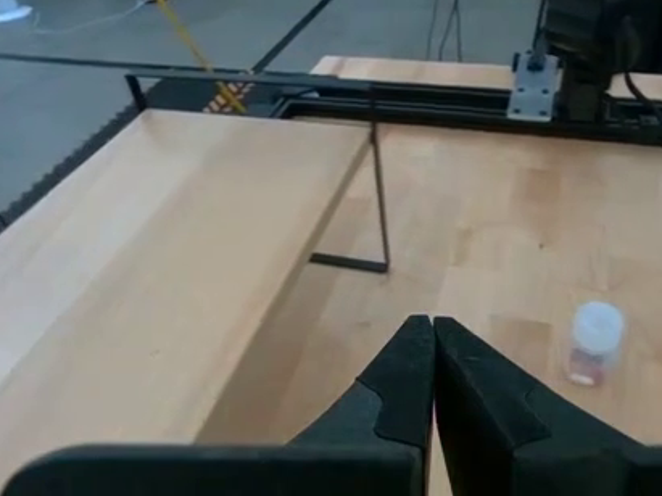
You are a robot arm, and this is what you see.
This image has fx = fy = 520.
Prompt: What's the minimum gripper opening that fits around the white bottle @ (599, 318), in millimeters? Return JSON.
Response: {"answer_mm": 31}

